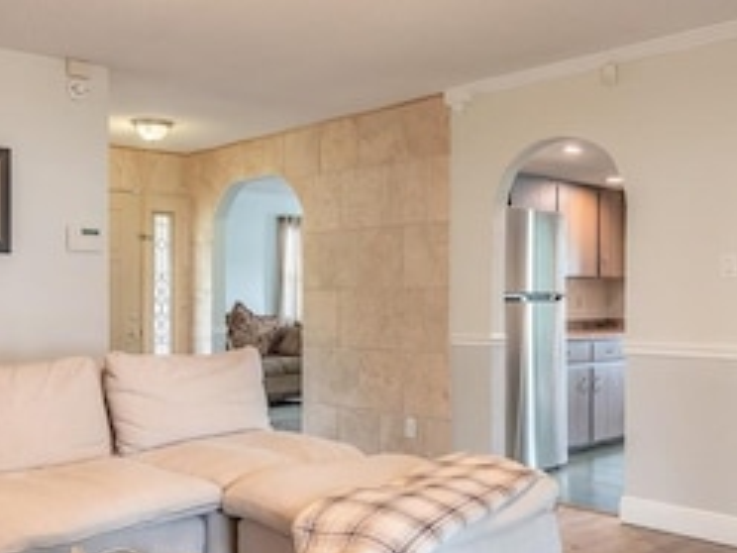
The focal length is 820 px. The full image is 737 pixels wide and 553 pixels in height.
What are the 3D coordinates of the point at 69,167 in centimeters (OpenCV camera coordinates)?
(-153, -55, 417)

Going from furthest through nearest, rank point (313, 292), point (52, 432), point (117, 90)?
point (313, 292)
point (117, 90)
point (52, 432)

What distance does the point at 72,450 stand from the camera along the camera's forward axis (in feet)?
10.1

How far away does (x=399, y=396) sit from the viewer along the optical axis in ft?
17.2

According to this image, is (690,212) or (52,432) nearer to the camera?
(52,432)

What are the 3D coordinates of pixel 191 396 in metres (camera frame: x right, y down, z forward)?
(-0.76, 0.52, 3.46)

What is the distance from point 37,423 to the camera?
302cm

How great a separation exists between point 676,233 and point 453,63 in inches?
56.3

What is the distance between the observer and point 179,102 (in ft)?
17.0

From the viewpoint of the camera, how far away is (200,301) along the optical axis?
23.4 ft

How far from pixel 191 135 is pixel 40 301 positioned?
254 cm

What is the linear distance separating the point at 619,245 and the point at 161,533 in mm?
5508

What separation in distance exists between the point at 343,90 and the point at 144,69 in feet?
3.84

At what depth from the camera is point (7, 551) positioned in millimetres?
2262

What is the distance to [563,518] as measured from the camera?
4133mm

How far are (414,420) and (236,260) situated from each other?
411 cm

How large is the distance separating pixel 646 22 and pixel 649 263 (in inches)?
44.1

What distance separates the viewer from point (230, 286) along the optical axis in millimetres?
8650

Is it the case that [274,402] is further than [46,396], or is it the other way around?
[274,402]

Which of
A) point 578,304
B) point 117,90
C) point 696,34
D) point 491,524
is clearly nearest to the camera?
point 491,524

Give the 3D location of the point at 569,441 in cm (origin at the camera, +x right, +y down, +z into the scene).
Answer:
(145, 120, 591)

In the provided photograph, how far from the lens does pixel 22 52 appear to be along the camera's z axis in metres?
4.03

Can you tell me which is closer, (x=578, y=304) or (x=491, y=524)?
(x=491, y=524)
